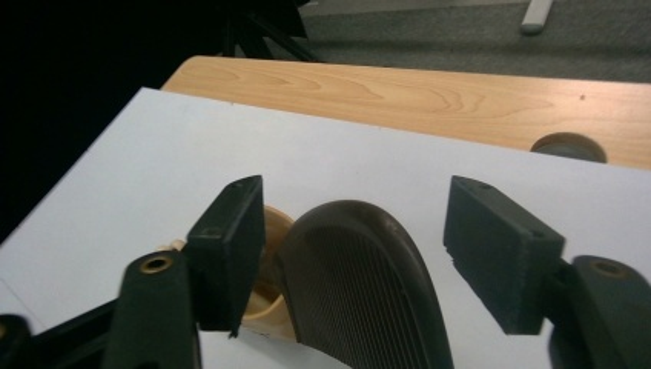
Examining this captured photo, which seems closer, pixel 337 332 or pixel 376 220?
pixel 376 220

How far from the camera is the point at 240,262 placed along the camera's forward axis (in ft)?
0.26

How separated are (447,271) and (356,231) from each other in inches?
6.55

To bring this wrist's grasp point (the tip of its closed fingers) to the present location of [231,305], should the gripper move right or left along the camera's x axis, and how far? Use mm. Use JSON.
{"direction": "left", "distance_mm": 30}

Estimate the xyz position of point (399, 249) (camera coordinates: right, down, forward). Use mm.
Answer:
(16, 13, 69)

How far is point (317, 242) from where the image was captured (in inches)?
4.21

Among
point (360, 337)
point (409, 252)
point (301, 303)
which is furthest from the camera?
point (301, 303)

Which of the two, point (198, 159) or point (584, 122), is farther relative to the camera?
point (198, 159)

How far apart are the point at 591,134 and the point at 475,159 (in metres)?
0.09

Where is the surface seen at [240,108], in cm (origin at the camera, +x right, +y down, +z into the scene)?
(-10.1, -9.3, 40.2)

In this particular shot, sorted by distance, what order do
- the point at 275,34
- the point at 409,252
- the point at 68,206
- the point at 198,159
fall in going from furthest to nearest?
1. the point at 275,34
2. the point at 68,206
3. the point at 198,159
4. the point at 409,252

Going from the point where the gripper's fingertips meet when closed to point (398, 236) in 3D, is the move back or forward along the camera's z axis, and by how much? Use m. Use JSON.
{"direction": "back", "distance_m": 0.043}

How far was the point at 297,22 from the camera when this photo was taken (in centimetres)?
137.9

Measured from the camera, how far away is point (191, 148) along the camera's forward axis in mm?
393

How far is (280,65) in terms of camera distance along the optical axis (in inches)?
18.19

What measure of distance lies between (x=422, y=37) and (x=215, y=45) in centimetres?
85.6

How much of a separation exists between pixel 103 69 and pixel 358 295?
120.7cm

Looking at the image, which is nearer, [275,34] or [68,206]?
[68,206]

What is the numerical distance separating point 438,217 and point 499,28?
4.233ft

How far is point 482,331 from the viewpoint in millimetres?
198

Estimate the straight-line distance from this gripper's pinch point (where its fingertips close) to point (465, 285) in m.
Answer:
0.14

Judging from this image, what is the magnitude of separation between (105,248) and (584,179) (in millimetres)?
435

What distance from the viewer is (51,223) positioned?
40.6cm

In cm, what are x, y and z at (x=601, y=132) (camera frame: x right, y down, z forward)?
(21.4, -4.0, 25.5)

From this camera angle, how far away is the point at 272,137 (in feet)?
1.16

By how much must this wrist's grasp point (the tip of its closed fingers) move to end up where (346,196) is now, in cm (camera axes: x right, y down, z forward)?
(1.0, 0.1, 17.0)

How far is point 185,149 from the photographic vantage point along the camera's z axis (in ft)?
1.30
